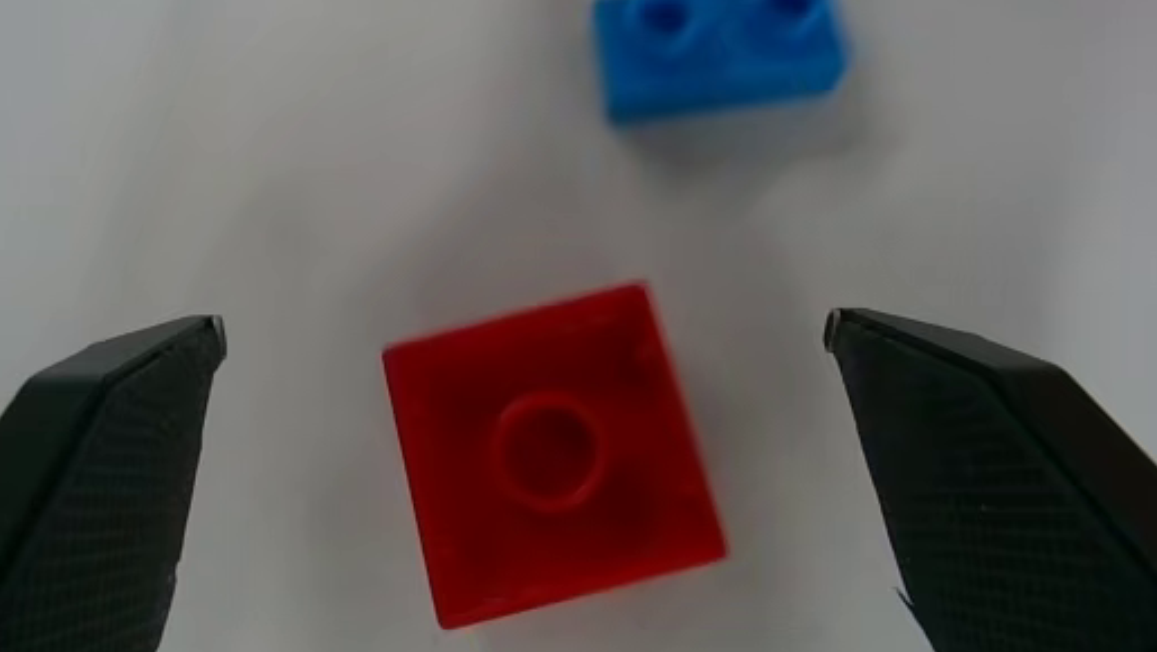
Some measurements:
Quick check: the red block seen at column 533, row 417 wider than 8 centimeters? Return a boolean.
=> False
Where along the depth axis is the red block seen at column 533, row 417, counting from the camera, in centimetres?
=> ~11.6 centimeters
